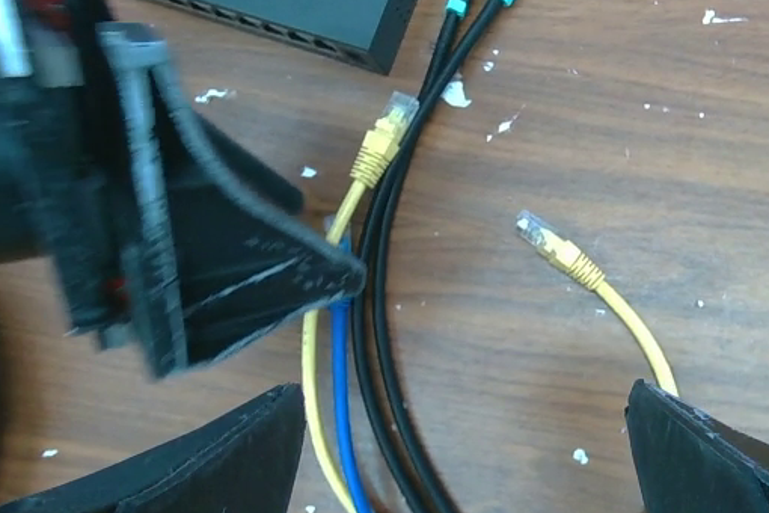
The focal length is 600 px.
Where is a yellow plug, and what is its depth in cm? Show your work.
Position in the image: (558, 251)
Edge pixels: (517, 220), (601, 282)
Size in pixels = √((601 − 517)² + (282 − 220)²) = 104 px
Real size ≈ 4.6 cm
Distance from the camera = focal length × real size / size in pixels = 600 × 4.6 / 104 = 26.5 cm
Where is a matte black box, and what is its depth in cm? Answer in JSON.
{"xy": [341, 3], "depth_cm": 25.9}
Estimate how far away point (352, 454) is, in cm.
26.1
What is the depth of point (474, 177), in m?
0.27
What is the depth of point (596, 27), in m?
0.26
